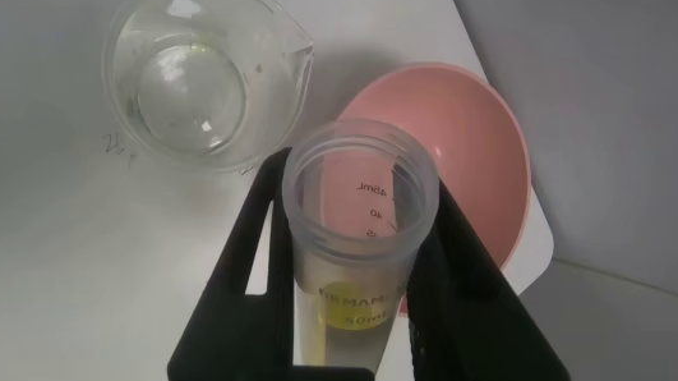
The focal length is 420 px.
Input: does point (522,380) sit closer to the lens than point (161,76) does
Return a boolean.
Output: true
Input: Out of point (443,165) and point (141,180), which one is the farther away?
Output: point (443,165)
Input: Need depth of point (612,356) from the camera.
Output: 40.9 cm
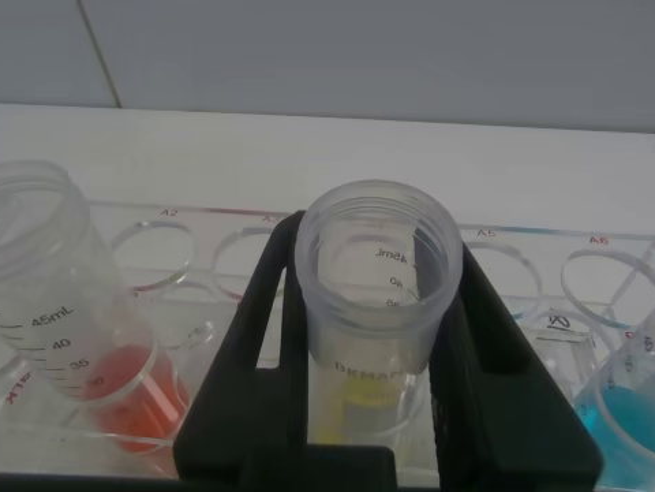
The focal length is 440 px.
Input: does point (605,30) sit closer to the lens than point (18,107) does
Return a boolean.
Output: true
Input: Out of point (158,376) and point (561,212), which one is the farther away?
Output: point (561,212)
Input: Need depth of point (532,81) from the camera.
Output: 29.5 cm
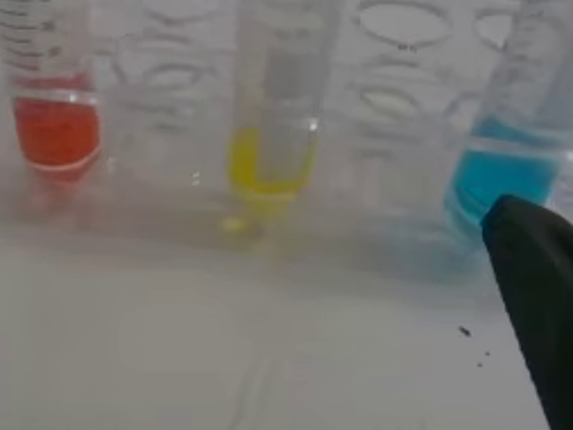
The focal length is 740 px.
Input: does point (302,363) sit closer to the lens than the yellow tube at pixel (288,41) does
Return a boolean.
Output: false
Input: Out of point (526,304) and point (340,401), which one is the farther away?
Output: point (340,401)
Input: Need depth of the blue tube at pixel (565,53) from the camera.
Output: 20.6 cm
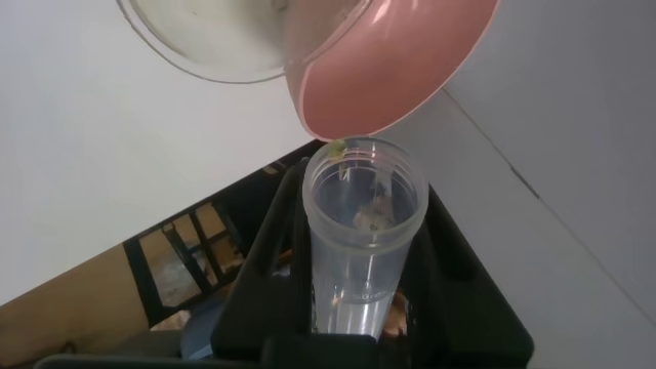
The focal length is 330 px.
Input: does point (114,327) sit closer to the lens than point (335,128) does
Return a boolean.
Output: false
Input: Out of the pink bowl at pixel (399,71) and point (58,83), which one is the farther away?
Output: the pink bowl at pixel (399,71)
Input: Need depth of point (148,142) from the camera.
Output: 25.9 cm
